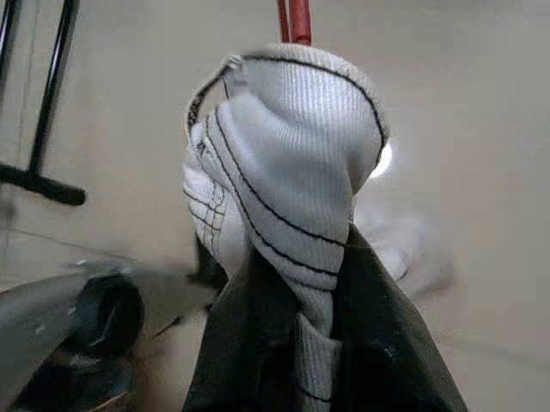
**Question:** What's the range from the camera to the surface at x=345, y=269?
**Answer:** 6.5 centimetres

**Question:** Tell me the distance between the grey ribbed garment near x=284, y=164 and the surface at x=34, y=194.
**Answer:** 93.1 centimetres

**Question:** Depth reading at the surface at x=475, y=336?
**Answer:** 58.7 centimetres

